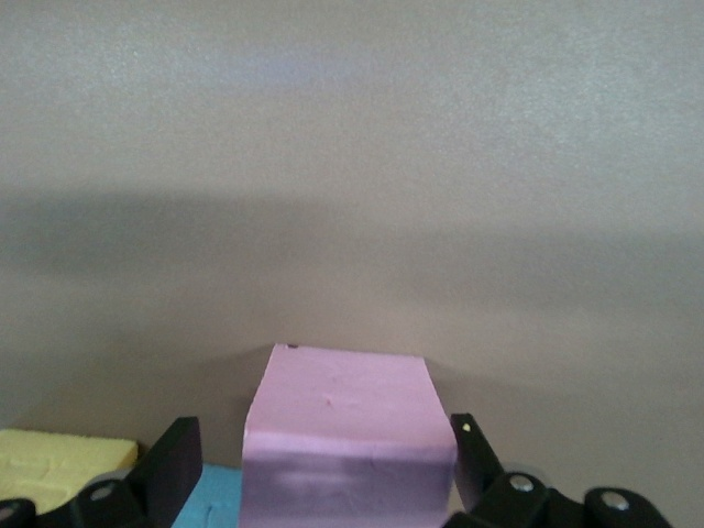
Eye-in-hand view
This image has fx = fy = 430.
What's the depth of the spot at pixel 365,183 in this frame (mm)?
The depth is 162 mm.

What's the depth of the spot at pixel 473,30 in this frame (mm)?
The depth is 149 mm.

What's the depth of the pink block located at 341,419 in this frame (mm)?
The depth is 130 mm.

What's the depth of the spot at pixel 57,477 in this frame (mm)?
The depth is 164 mm.

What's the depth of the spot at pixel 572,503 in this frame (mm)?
The depth is 104 mm.

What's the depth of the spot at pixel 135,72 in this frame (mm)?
The depth is 153 mm.

